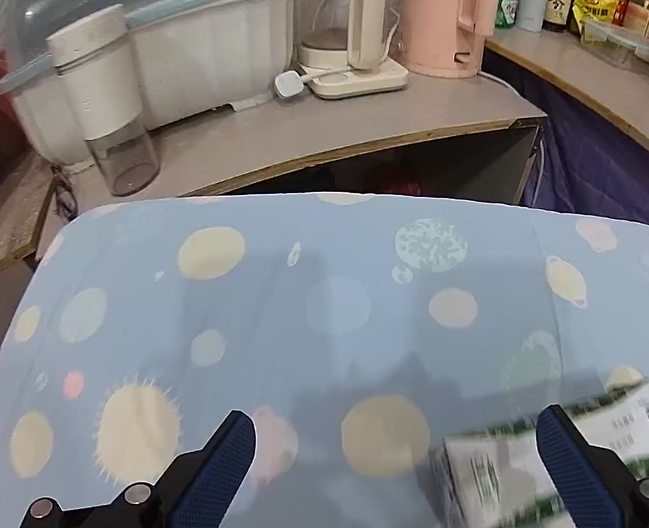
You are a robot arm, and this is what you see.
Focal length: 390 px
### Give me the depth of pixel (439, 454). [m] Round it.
0.17

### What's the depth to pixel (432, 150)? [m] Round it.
0.65

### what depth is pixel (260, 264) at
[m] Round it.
0.27

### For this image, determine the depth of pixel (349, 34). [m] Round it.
0.46

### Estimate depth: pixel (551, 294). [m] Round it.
0.23

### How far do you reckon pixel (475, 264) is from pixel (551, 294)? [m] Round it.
0.06

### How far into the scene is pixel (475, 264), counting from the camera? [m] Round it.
0.25

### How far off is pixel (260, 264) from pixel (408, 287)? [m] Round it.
0.10

